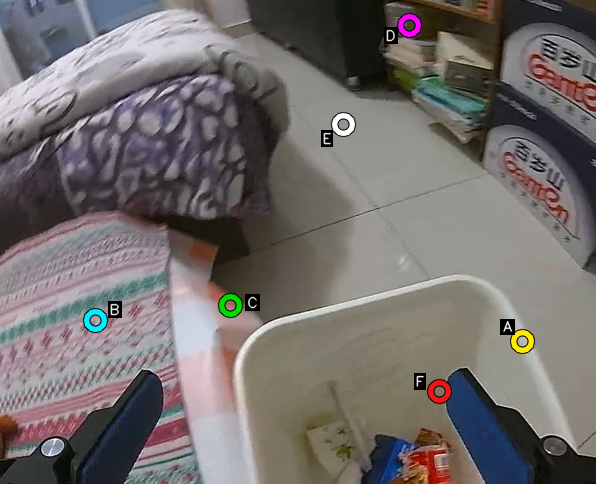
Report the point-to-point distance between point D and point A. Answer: 961 millimeters
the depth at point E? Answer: 991 millimeters
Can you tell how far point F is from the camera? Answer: 358 millimeters
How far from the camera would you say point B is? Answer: 294 millimeters
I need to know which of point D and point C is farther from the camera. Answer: Point D
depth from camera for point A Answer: 220 millimeters
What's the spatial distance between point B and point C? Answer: 138 millimeters
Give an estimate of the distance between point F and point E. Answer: 821 millimeters
